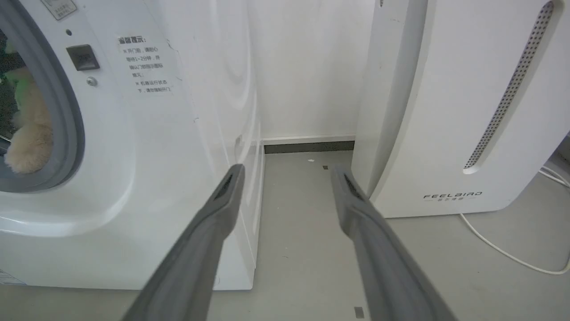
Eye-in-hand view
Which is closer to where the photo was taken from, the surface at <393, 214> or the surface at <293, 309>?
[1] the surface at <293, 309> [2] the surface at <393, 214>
1
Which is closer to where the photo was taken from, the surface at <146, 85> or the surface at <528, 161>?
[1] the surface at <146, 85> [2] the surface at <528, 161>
1
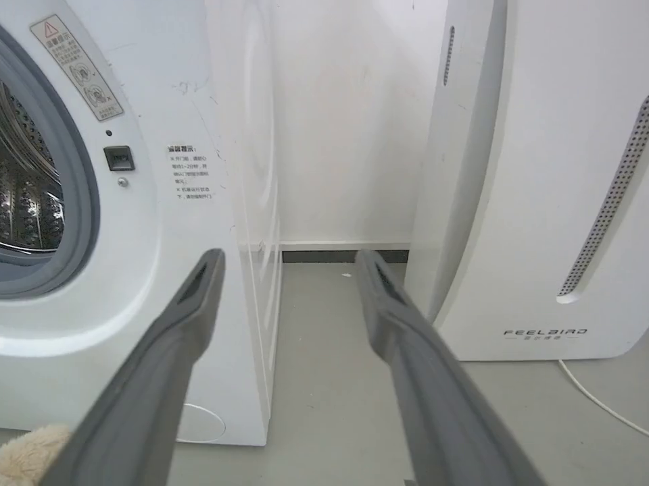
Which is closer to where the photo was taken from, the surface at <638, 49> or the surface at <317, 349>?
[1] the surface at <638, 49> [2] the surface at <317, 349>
1
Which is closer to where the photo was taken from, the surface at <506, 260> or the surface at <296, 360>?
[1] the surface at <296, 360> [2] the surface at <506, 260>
2
